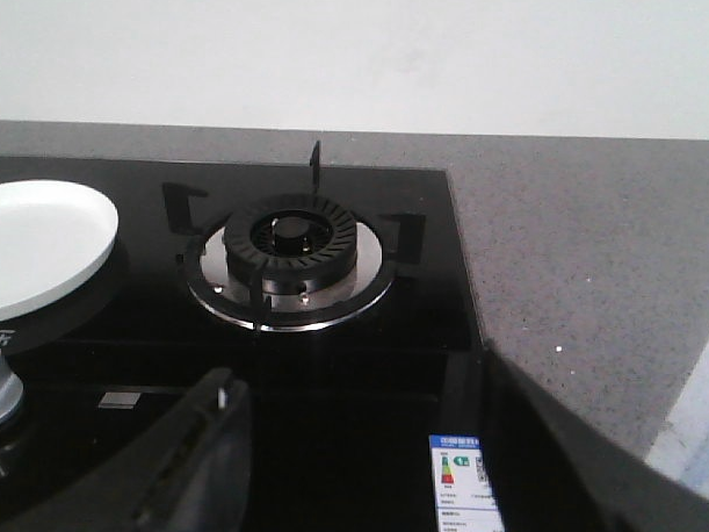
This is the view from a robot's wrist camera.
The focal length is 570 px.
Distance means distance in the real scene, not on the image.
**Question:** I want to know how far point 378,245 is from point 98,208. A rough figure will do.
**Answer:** 254 mm

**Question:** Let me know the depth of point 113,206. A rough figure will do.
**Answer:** 505 mm

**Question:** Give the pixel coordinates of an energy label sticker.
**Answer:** 464,484

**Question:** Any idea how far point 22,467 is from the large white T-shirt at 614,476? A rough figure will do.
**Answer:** I can't tell, because I don't see any large white T-shirt.

